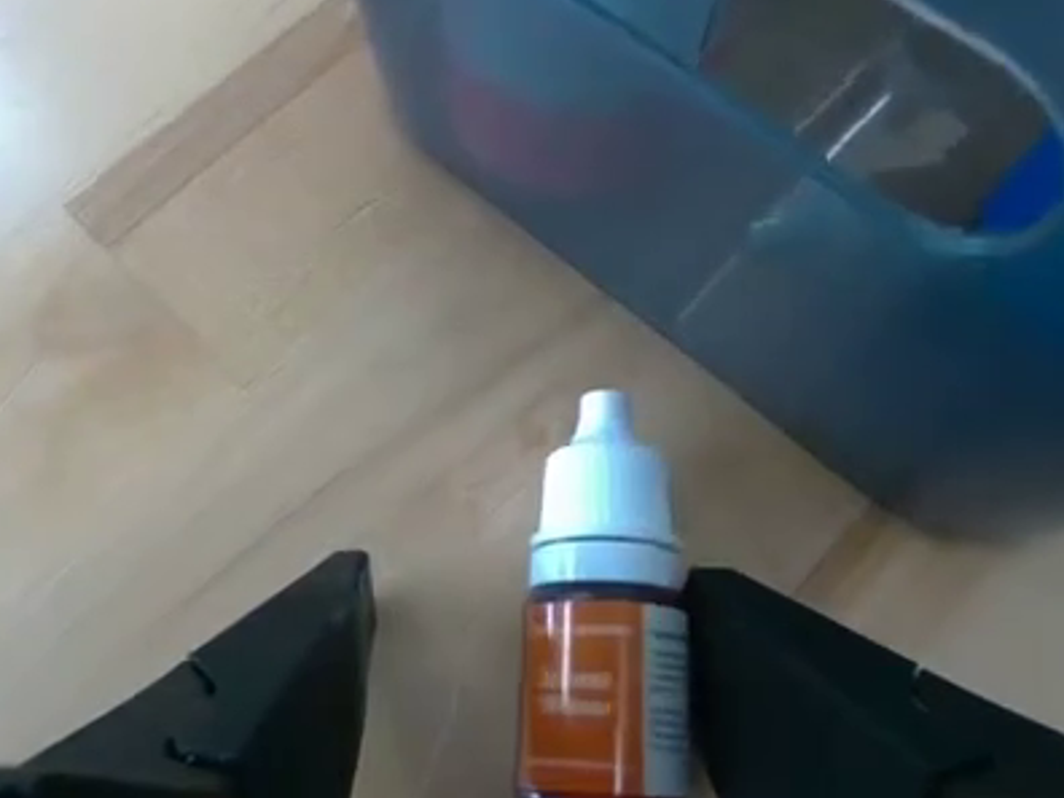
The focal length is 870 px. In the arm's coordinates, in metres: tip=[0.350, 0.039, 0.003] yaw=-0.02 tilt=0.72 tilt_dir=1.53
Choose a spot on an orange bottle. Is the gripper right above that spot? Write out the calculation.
Orange bottle: at (603, 675)
Going straight down, the gripper lands at: (529, 596)
Offset right in the picture ≈ 0.007 m
Offset up in the picture ≈ -0.011 m
Picture right, in the arm's axes = (cos(yaw), sin(yaw)) = (cos(-0.02), sin(-0.02)) = (1.000, -0.020)
Picture up, in the arm's axes = (-sin(yaw), cos(yaw)) = (0.020, 1.000)
Move = offset right × picture right + offset up × picture up = 0.007 × (1.000, -0.020) + (-0.011) × (0.020, 1.000) = (0.007, -0.011) m
Goal = tip + move = (0.350, 0.039) + (0.007, -0.011) = (0.357, 0.028) m
Distance to move = √(0.007² + (-0.011)²) = 0.013 m
Lined up (within 0.02 m)? 0.013 < 0.02, so yes
